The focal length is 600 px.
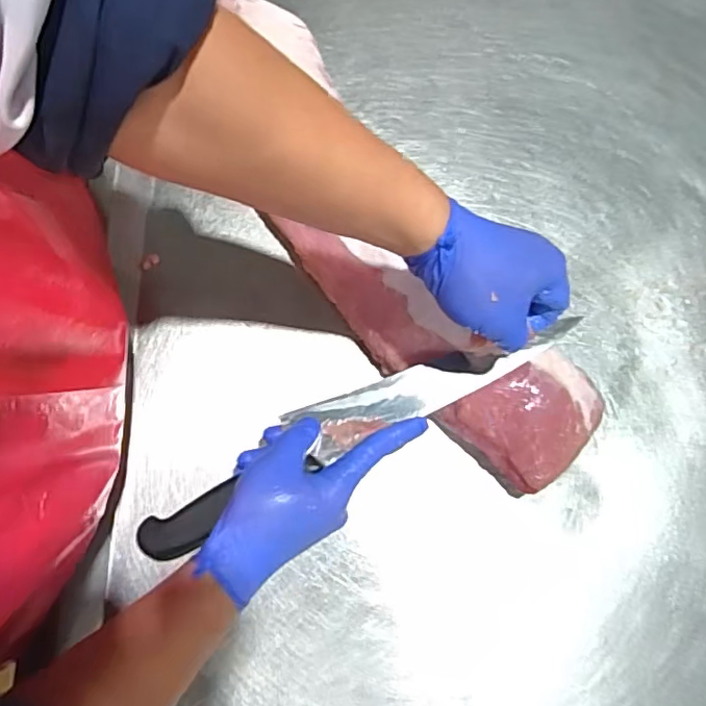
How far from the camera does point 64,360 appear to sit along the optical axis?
13.21 inches

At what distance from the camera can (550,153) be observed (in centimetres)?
56.8

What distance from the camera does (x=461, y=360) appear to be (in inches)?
18.09

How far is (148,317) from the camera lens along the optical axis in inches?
20.26

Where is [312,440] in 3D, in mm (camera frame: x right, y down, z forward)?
(-29, 64, 434)

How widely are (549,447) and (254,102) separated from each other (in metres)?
0.32

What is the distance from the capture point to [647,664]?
45.0 centimetres

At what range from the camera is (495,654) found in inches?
17.62

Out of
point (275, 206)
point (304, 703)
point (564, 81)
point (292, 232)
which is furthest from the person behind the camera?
point (564, 81)

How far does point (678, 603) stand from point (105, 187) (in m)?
0.58

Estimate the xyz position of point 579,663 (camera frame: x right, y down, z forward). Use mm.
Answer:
(171, 235, 449)

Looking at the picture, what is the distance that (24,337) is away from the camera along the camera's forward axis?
11.91 inches

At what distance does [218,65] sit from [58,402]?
7.52 inches

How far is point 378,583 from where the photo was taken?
464 millimetres

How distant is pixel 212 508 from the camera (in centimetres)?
42.6

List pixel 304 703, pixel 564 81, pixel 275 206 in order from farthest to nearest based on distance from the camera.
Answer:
1. pixel 564 81
2. pixel 304 703
3. pixel 275 206

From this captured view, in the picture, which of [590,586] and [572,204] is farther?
[572,204]

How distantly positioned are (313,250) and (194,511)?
22.6 cm

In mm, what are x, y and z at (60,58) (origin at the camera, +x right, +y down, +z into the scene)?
(-121, -122, 247)

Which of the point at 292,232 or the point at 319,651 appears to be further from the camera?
the point at 292,232

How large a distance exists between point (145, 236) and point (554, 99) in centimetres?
41.5

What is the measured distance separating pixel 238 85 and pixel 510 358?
0.28 m
